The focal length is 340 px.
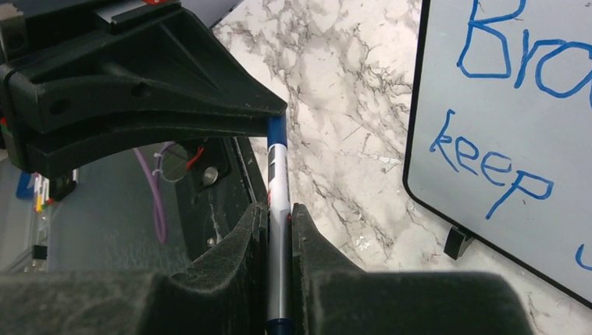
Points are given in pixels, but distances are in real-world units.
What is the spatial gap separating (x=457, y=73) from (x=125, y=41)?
201mm

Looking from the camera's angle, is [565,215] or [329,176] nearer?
[565,215]

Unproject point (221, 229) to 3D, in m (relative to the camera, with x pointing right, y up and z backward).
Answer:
(-0.103, -0.085, -0.470)

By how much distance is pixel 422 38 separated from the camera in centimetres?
23.6

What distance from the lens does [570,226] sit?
21.8 cm

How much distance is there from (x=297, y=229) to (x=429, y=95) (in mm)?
193

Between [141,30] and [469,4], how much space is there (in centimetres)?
18.3

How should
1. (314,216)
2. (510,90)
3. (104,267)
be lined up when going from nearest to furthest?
1. (510,90)
2. (314,216)
3. (104,267)

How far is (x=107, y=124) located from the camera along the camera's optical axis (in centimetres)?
15.9

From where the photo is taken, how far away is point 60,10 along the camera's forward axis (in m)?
0.14

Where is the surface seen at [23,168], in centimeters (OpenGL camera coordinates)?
(-12.3, 0.0, -15.2)

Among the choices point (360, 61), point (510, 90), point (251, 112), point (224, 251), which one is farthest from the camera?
point (360, 61)

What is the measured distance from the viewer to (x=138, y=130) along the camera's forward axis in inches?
6.58

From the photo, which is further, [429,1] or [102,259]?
[102,259]

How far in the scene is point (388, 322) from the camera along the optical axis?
0.03m

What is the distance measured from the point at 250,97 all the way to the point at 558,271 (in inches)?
9.66

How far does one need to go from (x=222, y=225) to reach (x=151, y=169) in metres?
0.22

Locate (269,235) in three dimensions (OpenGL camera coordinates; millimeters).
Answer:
(-8, -20, -102)

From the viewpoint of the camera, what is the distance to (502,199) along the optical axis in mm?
249

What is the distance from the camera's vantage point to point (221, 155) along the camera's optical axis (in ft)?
1.70

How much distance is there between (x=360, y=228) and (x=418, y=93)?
0.540 ft

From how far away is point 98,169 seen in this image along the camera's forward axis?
709mm

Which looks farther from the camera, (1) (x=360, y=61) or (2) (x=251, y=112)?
(1) (x=360, y=61)
